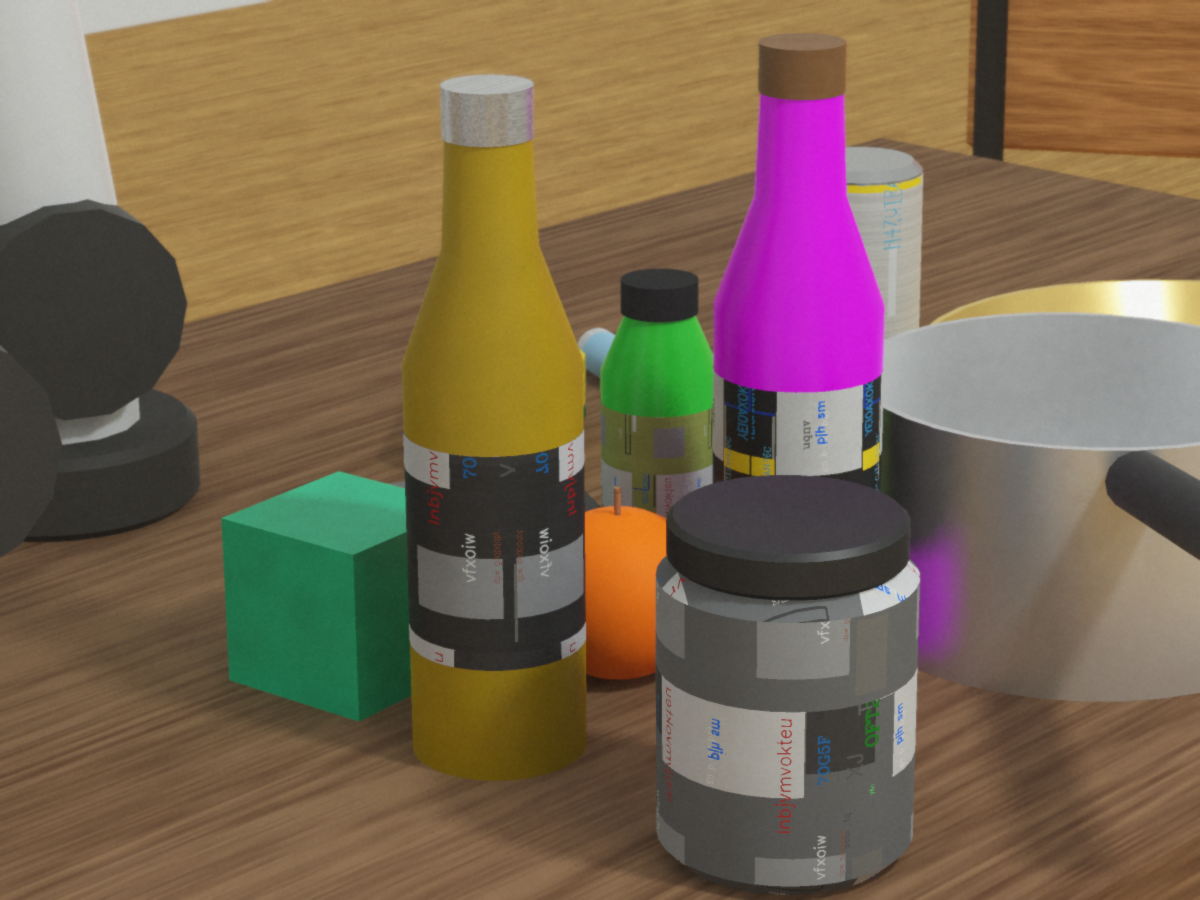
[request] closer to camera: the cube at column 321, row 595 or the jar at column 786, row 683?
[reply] jar
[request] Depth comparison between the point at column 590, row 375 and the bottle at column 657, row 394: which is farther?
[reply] point at column 590, row 375
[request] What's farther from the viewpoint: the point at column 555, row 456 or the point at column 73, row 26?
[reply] point at column 73, row 26
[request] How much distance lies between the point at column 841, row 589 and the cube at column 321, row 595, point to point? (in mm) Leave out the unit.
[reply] 230
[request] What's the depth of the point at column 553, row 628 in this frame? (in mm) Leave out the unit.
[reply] 1022
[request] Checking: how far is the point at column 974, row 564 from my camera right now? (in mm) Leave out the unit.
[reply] 1088
